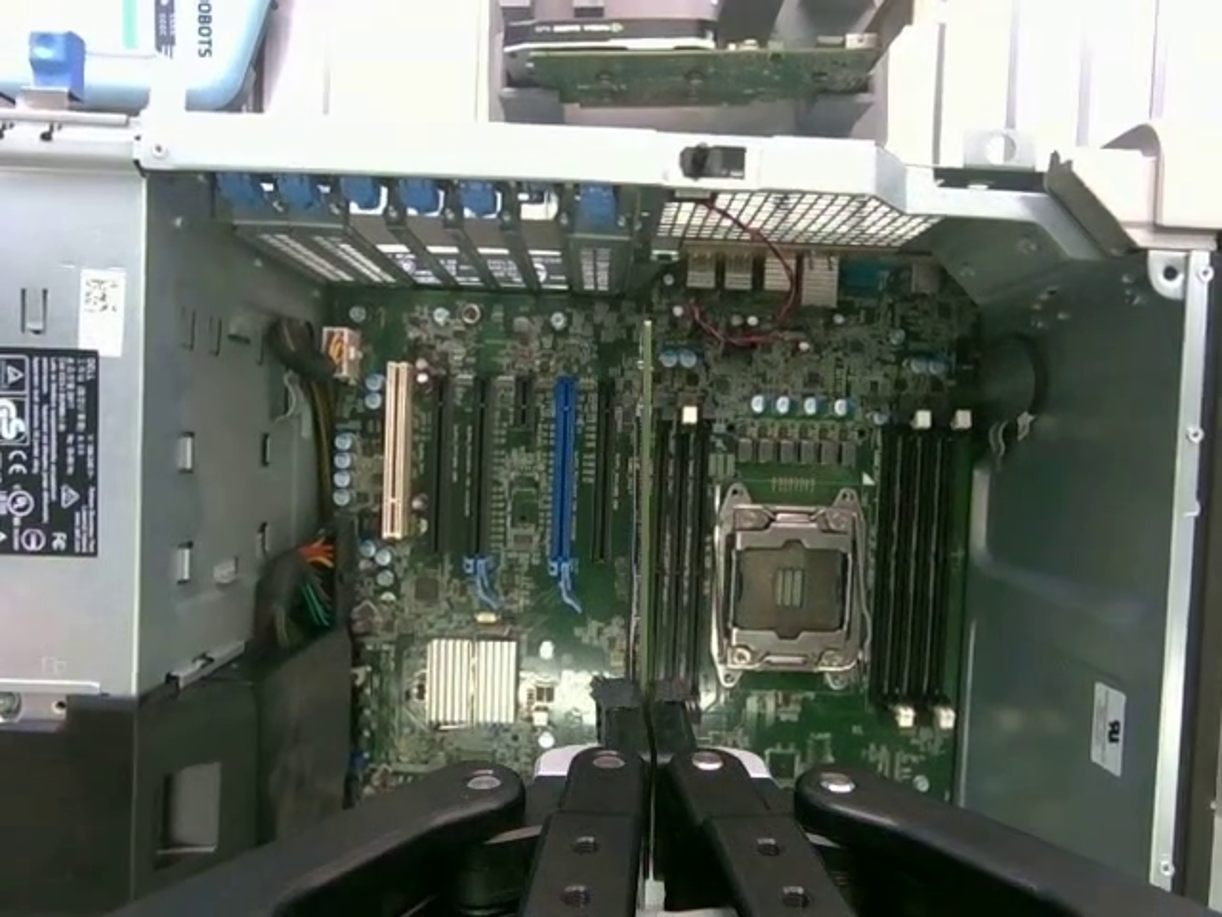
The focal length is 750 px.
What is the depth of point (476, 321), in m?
0.375
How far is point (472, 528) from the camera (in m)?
0.369
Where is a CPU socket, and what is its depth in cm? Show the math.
Position in the image: (791, 562)
Edges: (790, 507), (790, 671)
Apparent span = 671 - 507 = 164 px
True span ~ 8.3 cm
Depth = focal length * true span / apparent span = 750 * 8.3 / 164 = 38.0 cm
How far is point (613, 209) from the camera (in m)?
0.258
